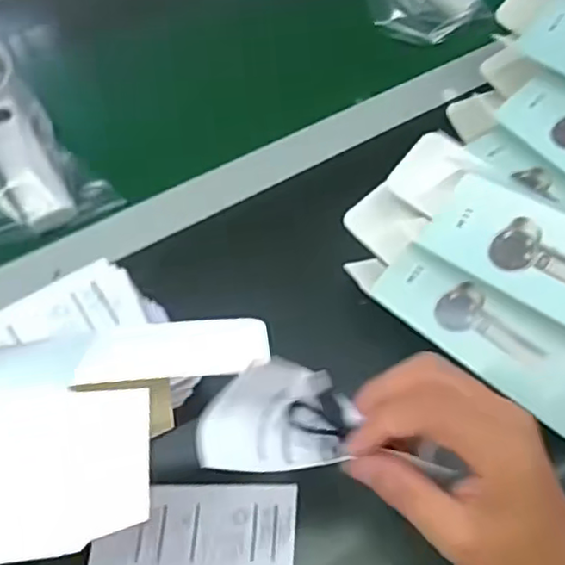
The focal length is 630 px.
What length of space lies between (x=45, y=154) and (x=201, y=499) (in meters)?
0.286

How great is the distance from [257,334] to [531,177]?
257 mm

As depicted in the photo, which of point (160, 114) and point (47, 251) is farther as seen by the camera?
point (160, 114)

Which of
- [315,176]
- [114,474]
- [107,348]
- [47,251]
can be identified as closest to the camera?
[114,474]

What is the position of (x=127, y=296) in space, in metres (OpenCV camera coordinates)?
(-0.084, 0.008, 0.384)

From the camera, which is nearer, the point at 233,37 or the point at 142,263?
the point at 142,263

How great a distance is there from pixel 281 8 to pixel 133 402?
68.2cm

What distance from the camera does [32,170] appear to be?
19.75 inches

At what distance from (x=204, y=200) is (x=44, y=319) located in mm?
171

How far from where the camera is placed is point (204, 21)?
0.815 m

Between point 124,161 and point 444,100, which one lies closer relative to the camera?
point 444,100

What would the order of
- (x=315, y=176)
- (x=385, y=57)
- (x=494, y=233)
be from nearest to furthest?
(x=494, y=233) < (x=315, y=176) < (x=385, y=57)

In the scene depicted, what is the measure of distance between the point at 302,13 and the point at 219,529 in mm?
635

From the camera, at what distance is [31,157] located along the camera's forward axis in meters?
0.511

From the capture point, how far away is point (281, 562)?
1.269 ft

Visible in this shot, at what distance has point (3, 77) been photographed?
1.753ft

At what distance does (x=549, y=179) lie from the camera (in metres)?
0.425

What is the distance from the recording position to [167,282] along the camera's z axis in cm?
59.4

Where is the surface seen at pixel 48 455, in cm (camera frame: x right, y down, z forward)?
(-7.8, 6.0, 23.8)

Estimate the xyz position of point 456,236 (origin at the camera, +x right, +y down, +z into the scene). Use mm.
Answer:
(109, -29, 380)

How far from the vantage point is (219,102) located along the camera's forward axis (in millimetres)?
858

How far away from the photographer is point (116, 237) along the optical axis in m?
0.507

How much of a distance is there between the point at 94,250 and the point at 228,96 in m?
0.419
